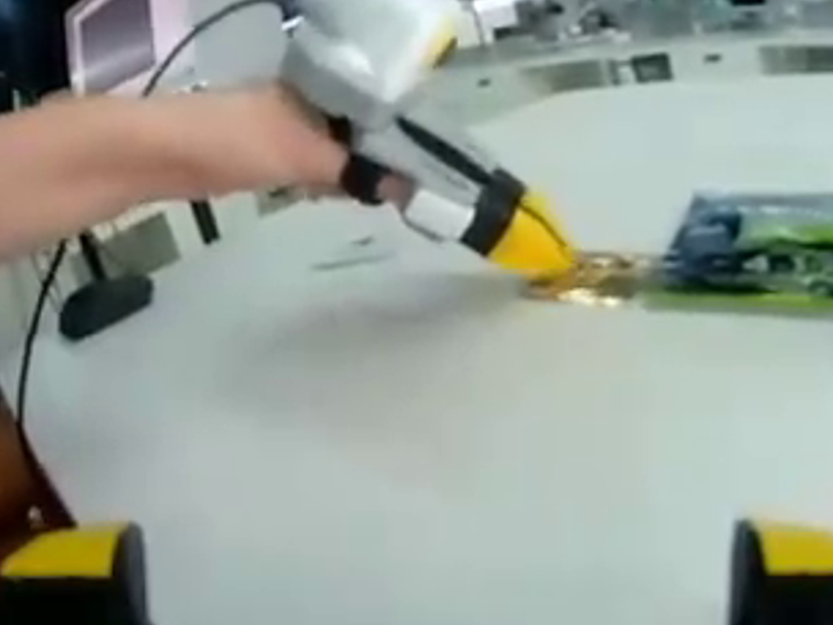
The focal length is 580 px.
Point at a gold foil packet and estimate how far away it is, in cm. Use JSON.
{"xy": [604, 278], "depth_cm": 29.9}
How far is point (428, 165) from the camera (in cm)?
27.5
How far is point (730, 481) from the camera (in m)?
0.15
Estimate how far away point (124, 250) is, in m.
1.79
